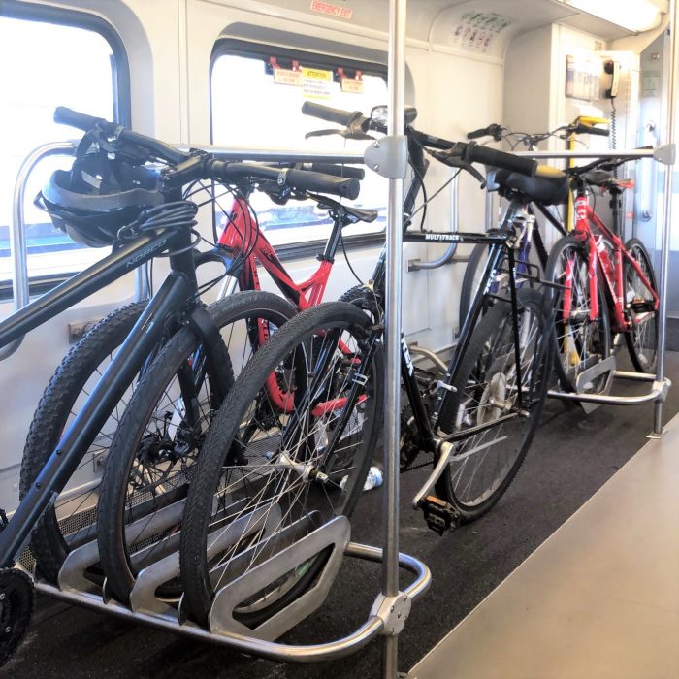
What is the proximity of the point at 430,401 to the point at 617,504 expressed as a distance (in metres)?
0.89

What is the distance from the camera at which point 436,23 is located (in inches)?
159

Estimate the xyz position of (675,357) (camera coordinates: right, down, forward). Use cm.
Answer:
(233, 12, 509)

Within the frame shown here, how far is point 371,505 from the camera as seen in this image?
9.65ft

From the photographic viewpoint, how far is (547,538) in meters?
2.64

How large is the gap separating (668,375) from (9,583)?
4.14 meters

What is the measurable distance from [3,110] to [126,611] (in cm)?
172

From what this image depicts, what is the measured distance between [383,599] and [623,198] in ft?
15.7

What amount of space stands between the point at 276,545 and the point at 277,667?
1.05 feet

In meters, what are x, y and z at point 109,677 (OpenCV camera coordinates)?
(-0.62, 0.91, 1.97)

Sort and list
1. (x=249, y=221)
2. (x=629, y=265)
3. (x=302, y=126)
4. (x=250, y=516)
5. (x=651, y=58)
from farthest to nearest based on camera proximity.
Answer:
(x=651, y=58)
(x=629, y=265)
(x=302, y=126)
(x=249, y=221)
(x=250, y=516)

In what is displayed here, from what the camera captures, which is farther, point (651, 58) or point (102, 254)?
point (651, 58)

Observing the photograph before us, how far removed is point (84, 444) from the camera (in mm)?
1651

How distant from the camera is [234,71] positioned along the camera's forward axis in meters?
3.27

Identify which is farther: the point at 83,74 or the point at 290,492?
the point at 83,74

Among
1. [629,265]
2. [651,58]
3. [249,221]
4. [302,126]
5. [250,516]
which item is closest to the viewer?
[250,516]

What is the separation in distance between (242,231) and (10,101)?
890 millimetres

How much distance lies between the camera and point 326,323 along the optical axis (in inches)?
77.1

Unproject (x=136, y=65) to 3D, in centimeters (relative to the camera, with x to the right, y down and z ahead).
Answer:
(-74, -99, 267)

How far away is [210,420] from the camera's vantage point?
2.05 meters

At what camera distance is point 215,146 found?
2307mm

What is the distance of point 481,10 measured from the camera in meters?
4.08

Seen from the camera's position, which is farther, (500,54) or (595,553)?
(500,54)
